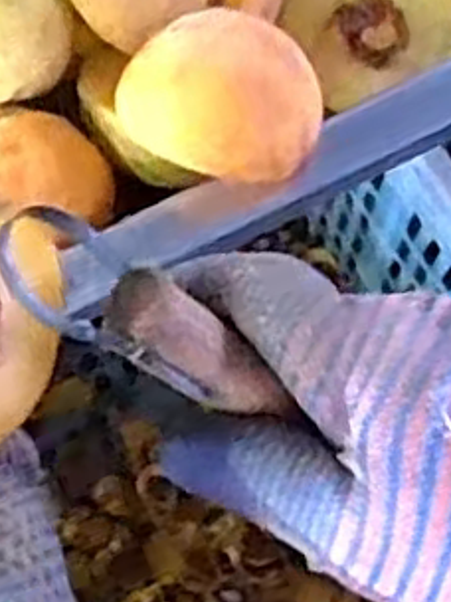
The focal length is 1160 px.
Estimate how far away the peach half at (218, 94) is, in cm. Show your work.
Opposite edges: (114, 94), (322, 94)
Actual span ≈ 6.8 cm
Span in pixels = 322 - 114 = 208 px
Depth = focal length * actual span / span in pixels = 1160 * 6.8 / 208 = 37.9 cm
